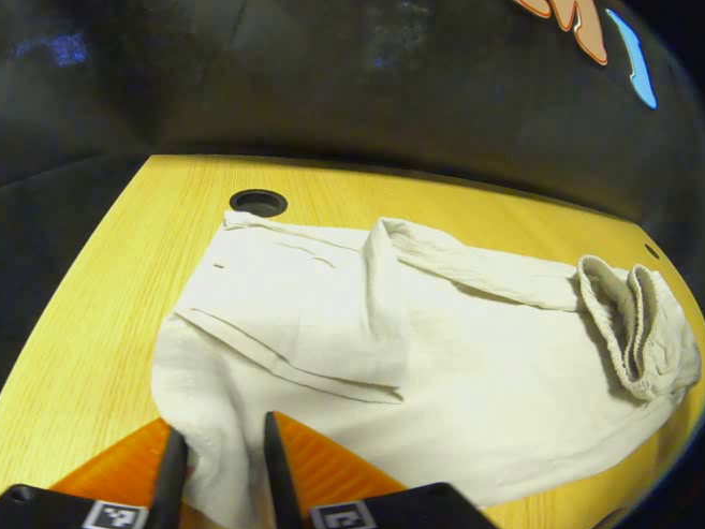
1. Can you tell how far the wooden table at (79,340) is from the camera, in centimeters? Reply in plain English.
The camera is separated from the wooden table at (79,340) by 15.0 cm.
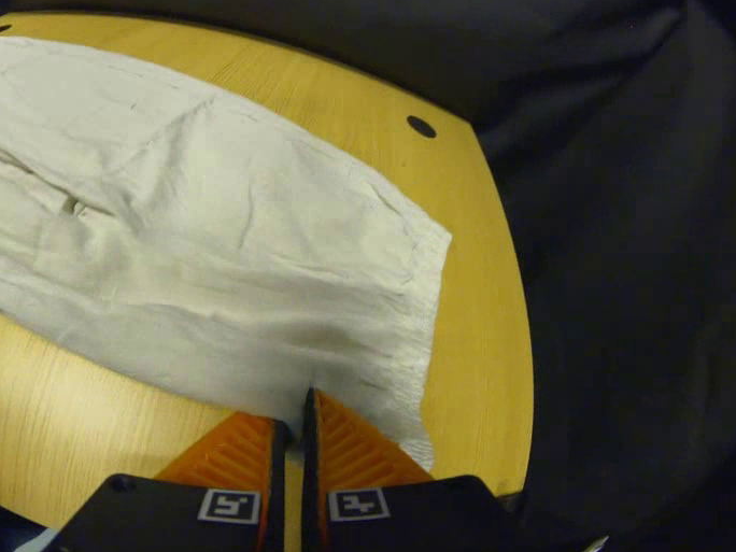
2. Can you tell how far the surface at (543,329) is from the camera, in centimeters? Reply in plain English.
The camera is separated from the surface at (543,329) by 61.0 cm.
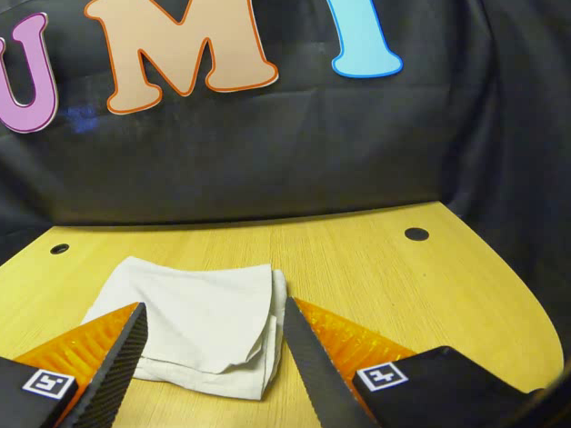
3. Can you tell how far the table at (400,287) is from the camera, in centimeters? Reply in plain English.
The camera is separated from the table at (400,287) by 44.8 cm.
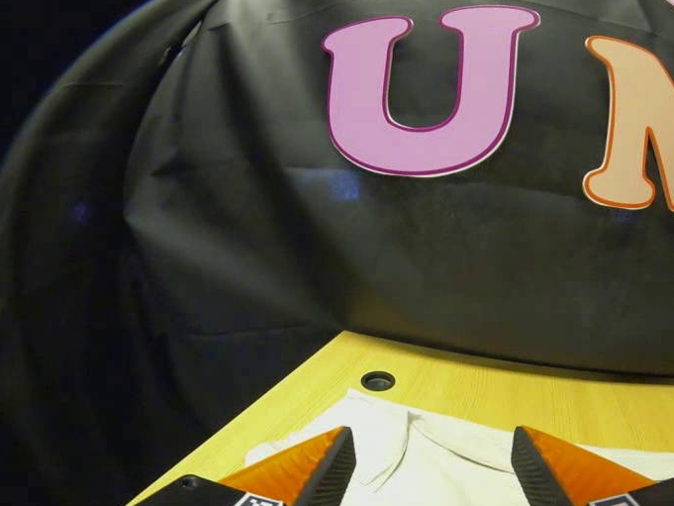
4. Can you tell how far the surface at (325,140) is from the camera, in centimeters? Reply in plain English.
The camera is separated from the surface at (325,140) by 46.3 cm.
